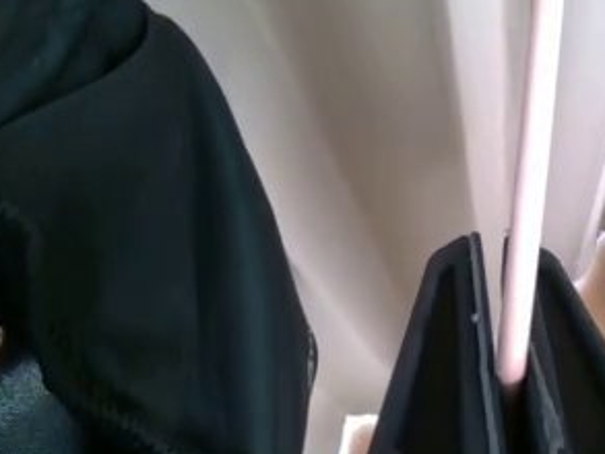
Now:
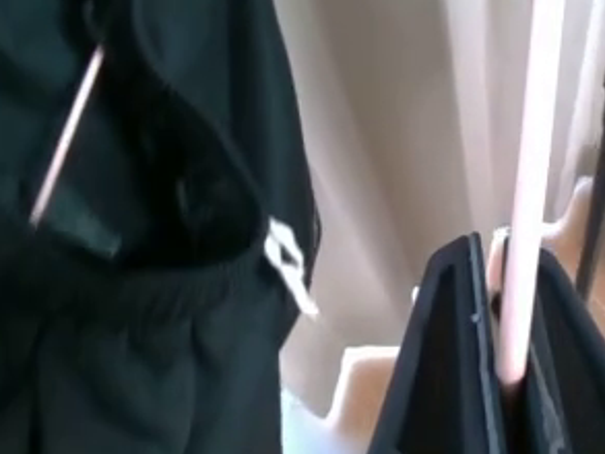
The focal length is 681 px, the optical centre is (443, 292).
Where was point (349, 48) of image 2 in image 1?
[351, 132]
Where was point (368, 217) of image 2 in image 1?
[372, 299]
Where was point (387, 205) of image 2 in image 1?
[392, 277]
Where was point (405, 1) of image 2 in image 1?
[415, 87]
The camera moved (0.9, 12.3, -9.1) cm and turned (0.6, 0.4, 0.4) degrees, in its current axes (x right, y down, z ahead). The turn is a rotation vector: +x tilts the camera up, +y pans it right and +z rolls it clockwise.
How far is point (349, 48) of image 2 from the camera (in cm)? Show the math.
Match in image 1: (351, 132)
Lens distortion: small
Without the rotation = (351, 132) rotated by (-0.6, -0.4, -0.4) degrees = (345, 140)
Disparity in y = 140 - 48 = 92 px
Pixels from centre = 140 - 292 = -152 px
Depth = (focal length * move down - pixels from centre * move ahead) / disparity = (681 * 12.3 - (-152) * (-9.1)) / 92 = (8376.3 - 1383.2) / 92 = 6993.1 / 92 = 76.0 cm
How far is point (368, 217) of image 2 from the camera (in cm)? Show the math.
Match in image 1: (372, 299)
Lens distortion: small
Without the rotation = (372, 299) rotated by (-0.6, -0.4, -0.4) degrees = (367, 307)
Disparity in y = 307 - 217 = 90 px
Pixels from centre = 307 - 292 = 15 px
Depth = (focal length * move down - pixels from centre * move ahead) / disparity = (681 * 12.3 - 15 * (-9.1)) / 90 = (8376.3 - (-136.5)) / 90 = 8512.8 / 90 = 94.6 cm
